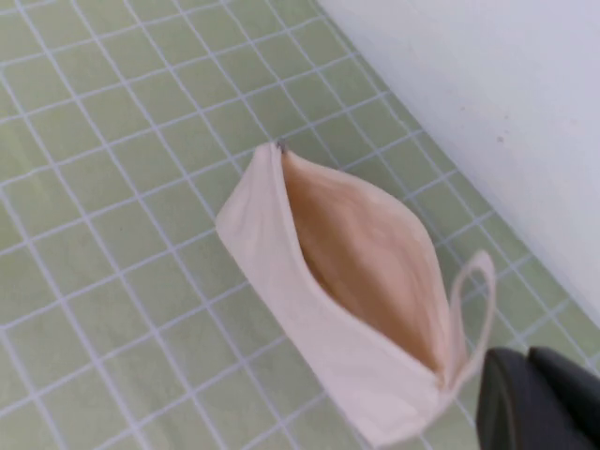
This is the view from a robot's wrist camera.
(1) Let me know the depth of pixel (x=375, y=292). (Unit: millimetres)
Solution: Depth: 424 millimetres.
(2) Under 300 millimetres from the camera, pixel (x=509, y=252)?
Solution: no
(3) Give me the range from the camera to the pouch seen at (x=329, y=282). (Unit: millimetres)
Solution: It's about 443 millimetres away.
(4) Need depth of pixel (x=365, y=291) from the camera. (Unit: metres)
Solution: Roughly 0.431 metres from the viewpoint.
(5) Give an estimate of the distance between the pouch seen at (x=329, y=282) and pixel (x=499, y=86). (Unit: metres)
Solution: Roughly 0.218 metres.
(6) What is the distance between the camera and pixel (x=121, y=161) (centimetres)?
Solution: Around 45.2 centimetres.
